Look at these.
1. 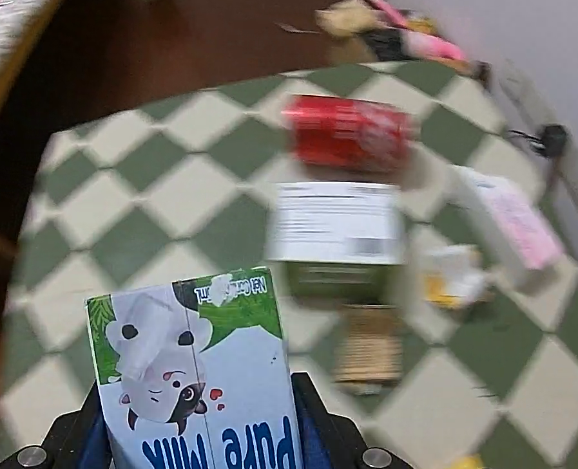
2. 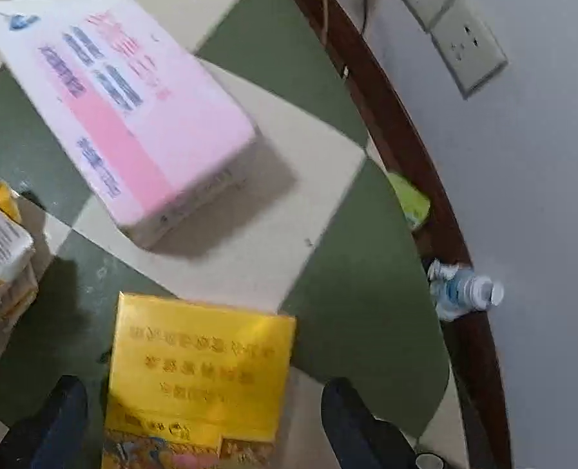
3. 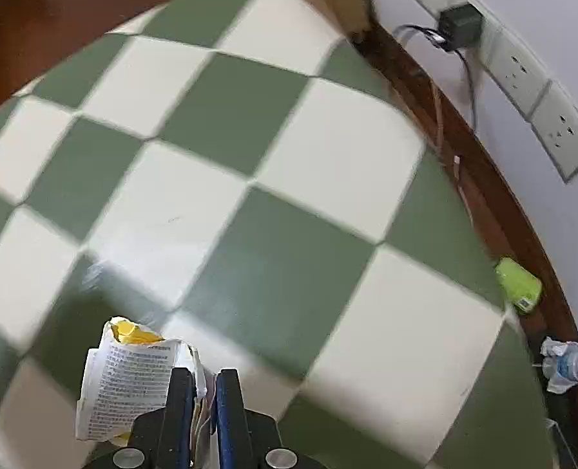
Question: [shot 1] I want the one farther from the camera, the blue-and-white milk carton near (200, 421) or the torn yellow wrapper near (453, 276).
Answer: The torn yellow wrapper.

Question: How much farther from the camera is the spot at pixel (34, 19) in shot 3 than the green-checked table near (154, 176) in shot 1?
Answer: 61.9 cm.

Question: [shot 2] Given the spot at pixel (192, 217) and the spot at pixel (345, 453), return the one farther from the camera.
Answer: The spot at pixel (192, 217).

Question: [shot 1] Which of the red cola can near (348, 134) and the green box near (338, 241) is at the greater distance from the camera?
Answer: The red cola can.

